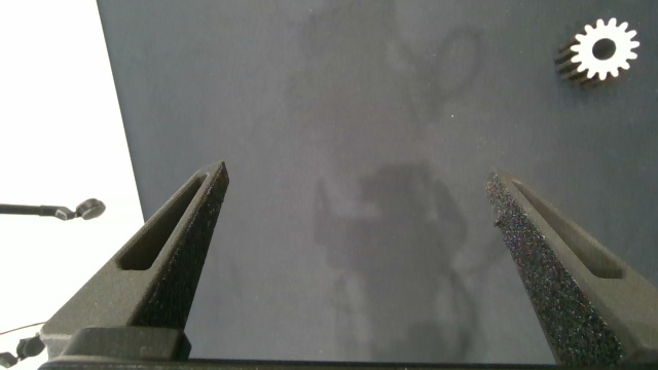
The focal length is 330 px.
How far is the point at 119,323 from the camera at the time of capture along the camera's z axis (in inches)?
2.54

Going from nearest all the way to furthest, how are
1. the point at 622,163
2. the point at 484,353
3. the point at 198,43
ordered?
the point at 622,163, the point at 484,353, the point at 198,43

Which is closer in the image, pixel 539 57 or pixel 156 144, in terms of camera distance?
pixel 539 57

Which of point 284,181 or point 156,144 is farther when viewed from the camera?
point 156,144

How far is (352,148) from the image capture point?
0.995ft

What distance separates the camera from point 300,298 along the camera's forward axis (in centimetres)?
32.4

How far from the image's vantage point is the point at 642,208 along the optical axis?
0.865ft

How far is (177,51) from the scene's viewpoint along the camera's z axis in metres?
0.326

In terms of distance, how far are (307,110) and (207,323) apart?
0.242m

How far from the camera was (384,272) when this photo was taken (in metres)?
0.307

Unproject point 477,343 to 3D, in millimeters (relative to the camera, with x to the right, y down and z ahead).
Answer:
(133, 142, 296)

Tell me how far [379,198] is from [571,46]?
0.607 ft

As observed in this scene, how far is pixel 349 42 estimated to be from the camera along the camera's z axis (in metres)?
0.296

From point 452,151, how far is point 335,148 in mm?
103

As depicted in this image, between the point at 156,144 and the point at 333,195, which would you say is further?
the point at 156,144

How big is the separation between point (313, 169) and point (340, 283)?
0.111m

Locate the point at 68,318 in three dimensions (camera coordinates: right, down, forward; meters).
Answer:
(-0.051, 0.026, 0.065)

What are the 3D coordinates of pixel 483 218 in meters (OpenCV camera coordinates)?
(0.134, 0.029, 0.287)

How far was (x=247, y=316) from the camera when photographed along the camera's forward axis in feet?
1.105

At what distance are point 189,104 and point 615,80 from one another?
369 mm

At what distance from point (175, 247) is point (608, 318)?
3.84 inches

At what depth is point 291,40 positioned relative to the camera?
305 mm

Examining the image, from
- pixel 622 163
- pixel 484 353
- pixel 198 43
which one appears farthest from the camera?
pixel 198 43
